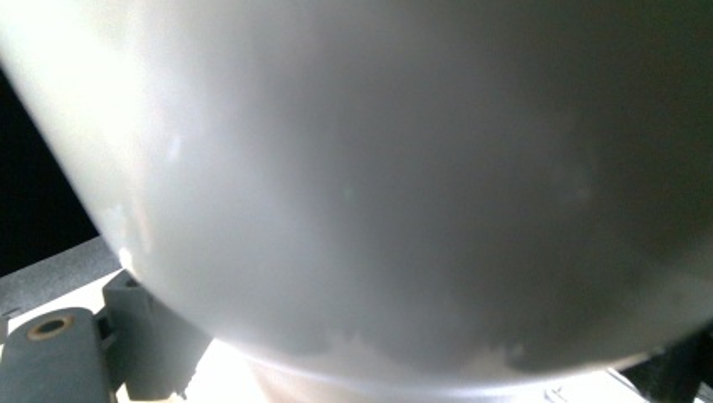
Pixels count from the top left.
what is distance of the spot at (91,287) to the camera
About 0.506 meters.

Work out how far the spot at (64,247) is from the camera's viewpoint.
About 1.222 meters.

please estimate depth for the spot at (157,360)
About 0.073 meters.

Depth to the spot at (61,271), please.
About 1.292 meters.

